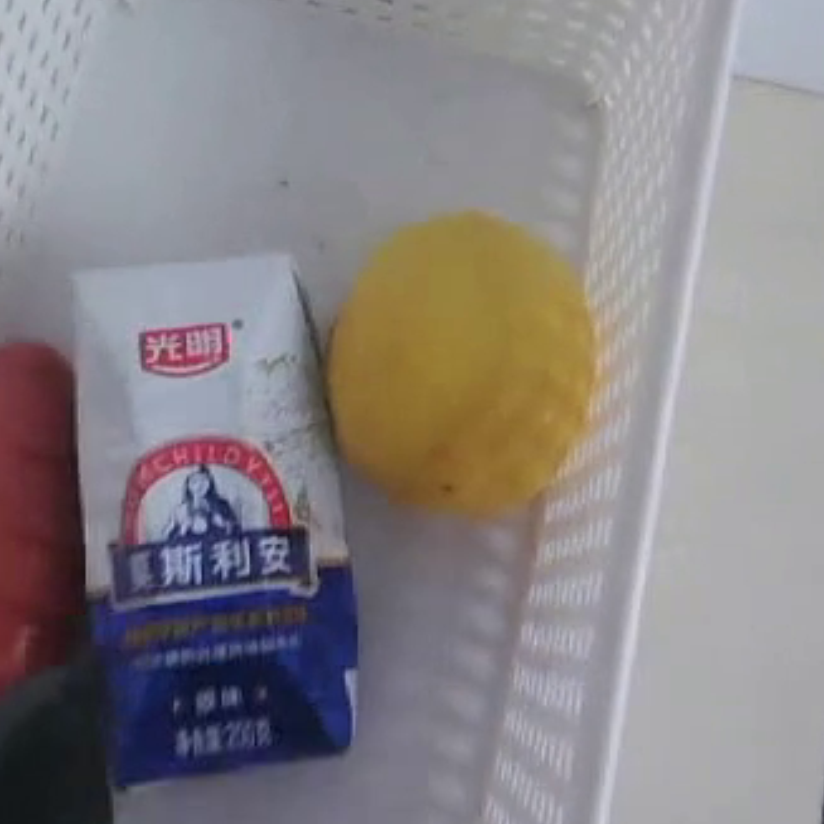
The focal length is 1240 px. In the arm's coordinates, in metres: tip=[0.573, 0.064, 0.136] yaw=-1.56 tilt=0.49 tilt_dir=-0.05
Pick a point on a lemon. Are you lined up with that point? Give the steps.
Lemon: pixel (464, 336)
Spot straight below the gripper: (430, 662)
Gap right in the picture ≈ 0.004 m
Gap up in the picture ≈ 0.064 m
Picture right, in the arm's axes = (cos(yaw), sin(yaw)) = (cos(-1.56), sin(-1.56)) = (0.011, -1.000)
Picture up, in the arm's axes = (-sin(yaw), cos(yaw)) = (1.000, 0.011)
Move = gap right × picture right + gap up × picture up = 0.004 × (0.011, -1.000) + 0.064 × (1.000, 0.011) = (0.064, -0.003) m
Goal = tip + move = (0.573, 0.064) + (0.064, -0.003) = (0.637, 0.061) m
Distance to move = √(0.064² + (-0.003)²) = 0.064 m
Lined up (within 0.02 m)? 0.064 ≥ 0.02, so no
